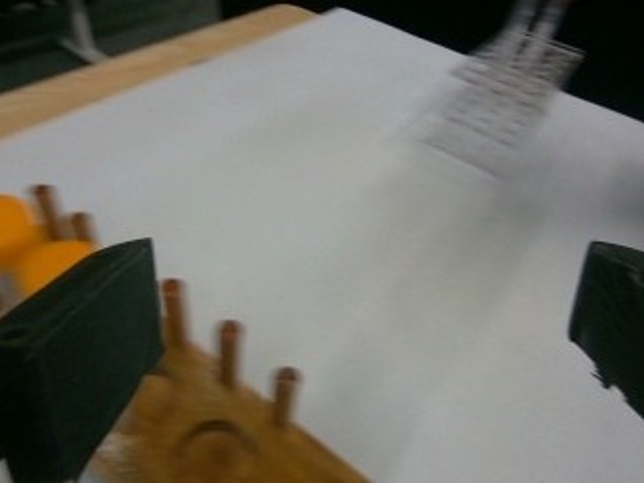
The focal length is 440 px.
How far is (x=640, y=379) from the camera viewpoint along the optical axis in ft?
0.232

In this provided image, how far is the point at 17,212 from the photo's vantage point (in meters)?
0.123

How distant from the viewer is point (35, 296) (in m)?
0.066

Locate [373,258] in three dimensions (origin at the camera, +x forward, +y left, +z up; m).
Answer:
(0.302, -0.035, -0.012)

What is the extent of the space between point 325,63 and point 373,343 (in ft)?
1.200

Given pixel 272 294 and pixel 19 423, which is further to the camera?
pixel 272 294

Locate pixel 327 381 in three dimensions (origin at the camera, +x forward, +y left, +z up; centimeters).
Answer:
(23.5, -0.3, -7.5)

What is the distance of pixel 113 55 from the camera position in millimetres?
1747

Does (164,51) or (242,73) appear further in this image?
(164,51)

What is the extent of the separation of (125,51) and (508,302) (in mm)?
1932

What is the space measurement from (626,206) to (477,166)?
0.135m

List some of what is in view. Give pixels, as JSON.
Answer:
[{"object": "rack", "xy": [200, 431]}]

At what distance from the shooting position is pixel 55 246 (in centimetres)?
11.6

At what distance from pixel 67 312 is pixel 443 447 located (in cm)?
20.6

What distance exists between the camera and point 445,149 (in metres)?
0.408

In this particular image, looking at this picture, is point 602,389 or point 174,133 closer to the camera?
point 602,389

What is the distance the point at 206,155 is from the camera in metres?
0.357

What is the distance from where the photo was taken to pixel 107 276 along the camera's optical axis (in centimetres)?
7.2
